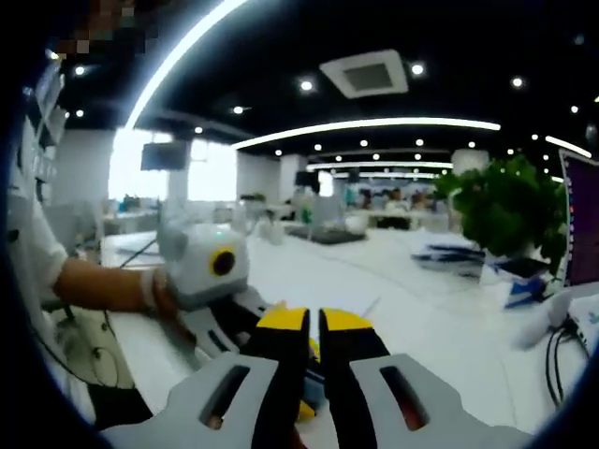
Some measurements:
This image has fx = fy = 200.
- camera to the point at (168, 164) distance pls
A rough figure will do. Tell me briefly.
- Maybe 1.8 metres.
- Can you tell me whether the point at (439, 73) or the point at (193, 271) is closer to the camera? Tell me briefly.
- The point at (193, 271) is the nearer one.
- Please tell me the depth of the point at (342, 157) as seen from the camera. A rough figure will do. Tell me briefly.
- Estimated at 5.7 metres.
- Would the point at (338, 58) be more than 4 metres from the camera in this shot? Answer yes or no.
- No
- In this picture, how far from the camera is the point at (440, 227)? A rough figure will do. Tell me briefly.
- 2.3 metres from the camera.
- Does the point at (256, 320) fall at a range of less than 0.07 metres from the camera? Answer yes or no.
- No
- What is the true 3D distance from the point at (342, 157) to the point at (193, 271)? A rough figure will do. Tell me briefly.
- Somewhere around 6.0 metres.
